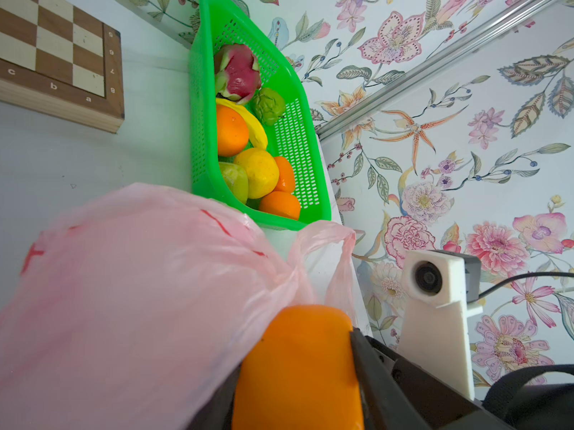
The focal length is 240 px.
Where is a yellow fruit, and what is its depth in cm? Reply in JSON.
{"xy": [256, 160], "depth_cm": 36.8}
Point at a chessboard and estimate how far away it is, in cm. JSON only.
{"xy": [39, 56], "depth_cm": 22.4}
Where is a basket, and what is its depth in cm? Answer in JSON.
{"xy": [227, 25], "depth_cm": 43.2}
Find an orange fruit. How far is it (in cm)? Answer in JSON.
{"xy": [233, 129], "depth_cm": 37.1}
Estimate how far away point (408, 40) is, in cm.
60.5
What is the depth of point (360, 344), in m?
0.084
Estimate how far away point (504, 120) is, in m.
0.590
